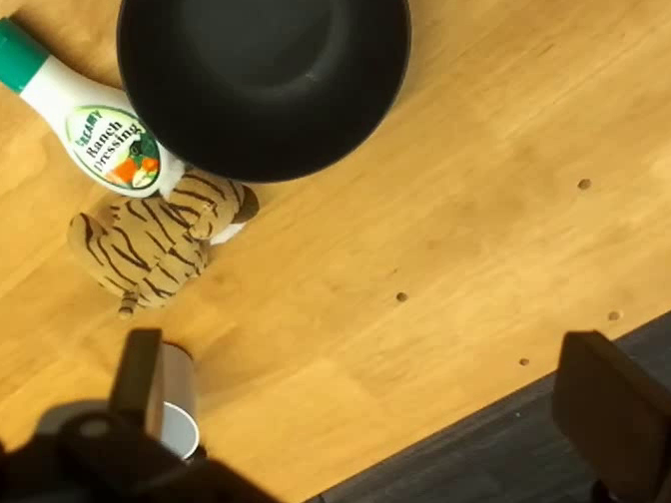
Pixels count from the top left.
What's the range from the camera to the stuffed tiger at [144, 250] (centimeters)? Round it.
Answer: Around 49 centimeters.
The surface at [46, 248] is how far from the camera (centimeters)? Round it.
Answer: The depth is 57 centimeters.
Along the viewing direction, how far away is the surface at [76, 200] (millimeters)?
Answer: It's roughly 547 millimeters from the lens.
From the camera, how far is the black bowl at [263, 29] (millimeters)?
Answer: I'd estimate 486 millimeters.
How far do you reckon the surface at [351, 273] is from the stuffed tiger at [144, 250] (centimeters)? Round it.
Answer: I get 19 centimeters.
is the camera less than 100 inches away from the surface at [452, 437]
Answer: yes
